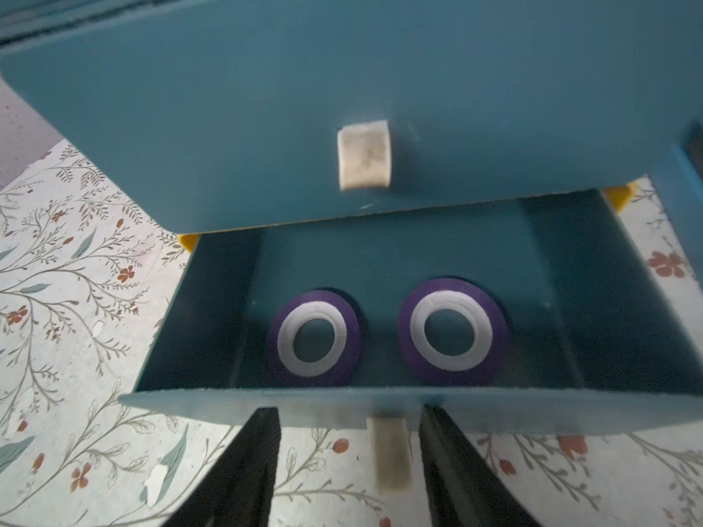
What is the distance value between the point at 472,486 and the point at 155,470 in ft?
0.570

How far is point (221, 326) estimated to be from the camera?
0.547 feet

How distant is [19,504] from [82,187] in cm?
27.6

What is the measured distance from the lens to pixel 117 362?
0.197 meters

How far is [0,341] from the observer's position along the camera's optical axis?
0.223 m

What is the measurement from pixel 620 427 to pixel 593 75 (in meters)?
0.118

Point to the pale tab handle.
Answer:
(389, 452)

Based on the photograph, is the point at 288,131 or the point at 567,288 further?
the point at 567,288

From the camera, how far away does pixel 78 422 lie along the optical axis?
0.180 meters

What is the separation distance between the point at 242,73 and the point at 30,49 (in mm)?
53

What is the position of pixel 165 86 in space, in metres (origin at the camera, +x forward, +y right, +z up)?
(0.079, -0.051, 0.045)

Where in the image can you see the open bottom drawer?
(546, 405)

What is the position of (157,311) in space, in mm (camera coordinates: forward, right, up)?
(215, -142, -32)

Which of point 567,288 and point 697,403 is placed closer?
point 697,403

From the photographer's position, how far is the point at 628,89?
0.077 metres

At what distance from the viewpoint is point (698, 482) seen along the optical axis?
4.78 inches

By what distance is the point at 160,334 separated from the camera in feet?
0.423

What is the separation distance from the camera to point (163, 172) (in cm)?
10.2
